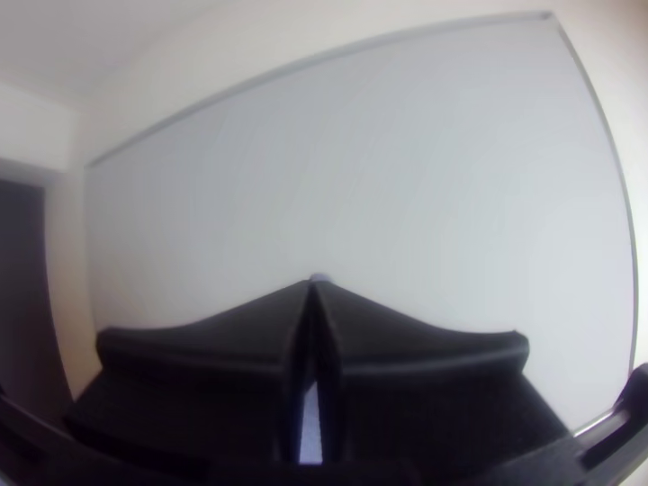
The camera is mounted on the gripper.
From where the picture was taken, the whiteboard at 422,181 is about 66 centimetres away.
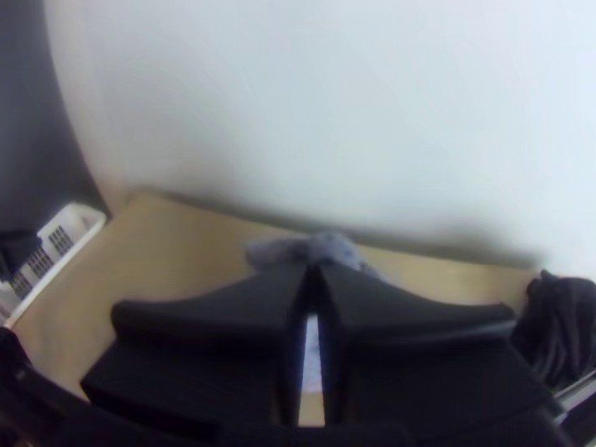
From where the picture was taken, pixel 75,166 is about 127 centimetres away.
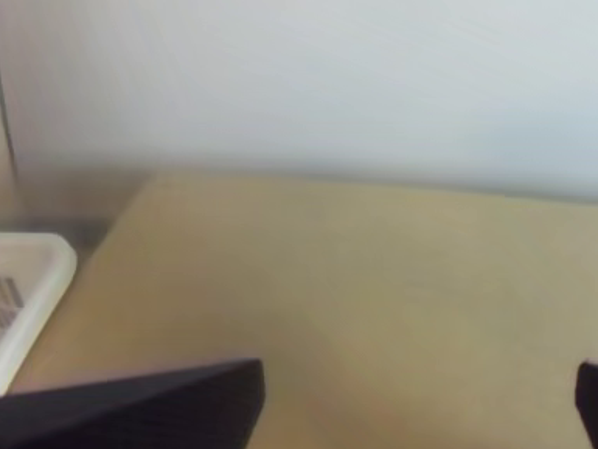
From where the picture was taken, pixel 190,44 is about 61 centimetres away.
